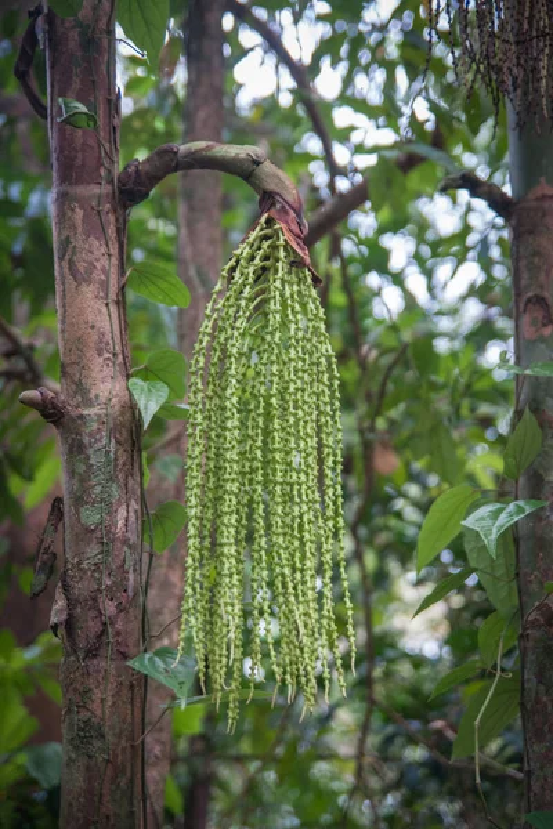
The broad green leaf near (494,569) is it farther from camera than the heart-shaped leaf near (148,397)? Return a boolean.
True
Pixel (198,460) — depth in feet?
Approximately 4.6 feet.
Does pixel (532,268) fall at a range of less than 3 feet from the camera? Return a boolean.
False
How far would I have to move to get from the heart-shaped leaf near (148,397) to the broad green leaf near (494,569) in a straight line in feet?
Approximately 1.9 feet.
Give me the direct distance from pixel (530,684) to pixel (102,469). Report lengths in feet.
Approximately 2.1 feet.
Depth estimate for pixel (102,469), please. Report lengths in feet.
Approximately 4.9 feet.
